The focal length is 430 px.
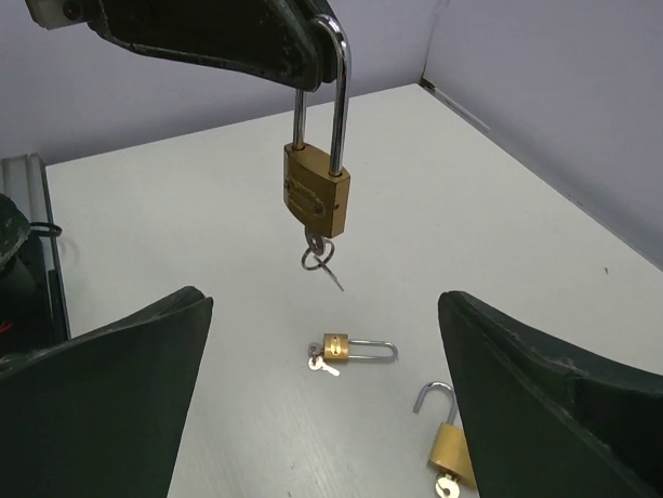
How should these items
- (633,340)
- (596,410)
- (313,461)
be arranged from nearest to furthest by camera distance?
(596,410), (313,461), (633,340)

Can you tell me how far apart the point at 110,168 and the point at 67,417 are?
66.0 centimetres

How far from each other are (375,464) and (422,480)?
43mm

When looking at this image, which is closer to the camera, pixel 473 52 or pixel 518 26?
pixel 518 26

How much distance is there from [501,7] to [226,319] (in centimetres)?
66.1

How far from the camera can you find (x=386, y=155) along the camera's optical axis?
0.704 m

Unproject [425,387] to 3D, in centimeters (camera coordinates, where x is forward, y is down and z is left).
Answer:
(43.6, 14.1, -9.7)

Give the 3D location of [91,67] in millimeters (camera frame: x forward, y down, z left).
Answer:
(610, -265, 351)

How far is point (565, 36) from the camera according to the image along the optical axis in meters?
0.618

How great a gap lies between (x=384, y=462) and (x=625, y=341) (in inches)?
12.66

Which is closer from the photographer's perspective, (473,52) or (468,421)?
(468,421)

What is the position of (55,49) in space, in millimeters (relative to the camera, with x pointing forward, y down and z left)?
(576, -275, 381)

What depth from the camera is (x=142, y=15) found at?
14.5 centimetres

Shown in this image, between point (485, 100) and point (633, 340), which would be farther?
point (485, 100)

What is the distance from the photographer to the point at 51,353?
0.085 metres

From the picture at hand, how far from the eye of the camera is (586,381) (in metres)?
0.067

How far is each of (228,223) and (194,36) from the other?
441mm

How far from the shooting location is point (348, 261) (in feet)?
1.786

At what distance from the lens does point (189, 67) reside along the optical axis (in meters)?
0.677

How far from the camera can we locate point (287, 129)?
0.740 metres

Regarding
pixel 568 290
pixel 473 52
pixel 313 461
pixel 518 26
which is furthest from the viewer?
pixel 473 52

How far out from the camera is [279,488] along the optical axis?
36.8 cm

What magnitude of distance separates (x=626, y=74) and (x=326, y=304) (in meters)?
0.506
